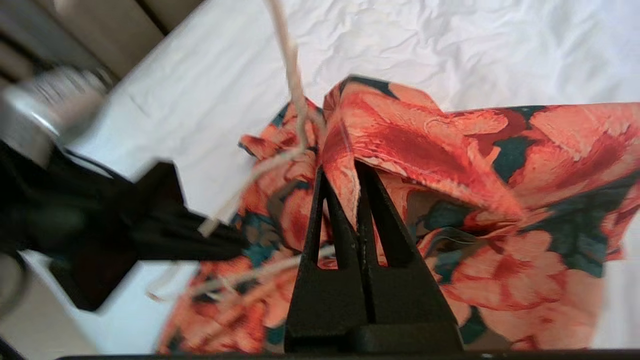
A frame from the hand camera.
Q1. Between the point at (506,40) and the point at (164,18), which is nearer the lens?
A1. Pretty sure it's the point at (506,40).

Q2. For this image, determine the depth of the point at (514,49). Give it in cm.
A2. I'd say 55.9 cm.

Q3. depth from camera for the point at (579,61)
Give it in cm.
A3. The camera is 52.5 cm from the point at (579,61).

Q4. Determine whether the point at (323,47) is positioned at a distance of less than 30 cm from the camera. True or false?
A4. false

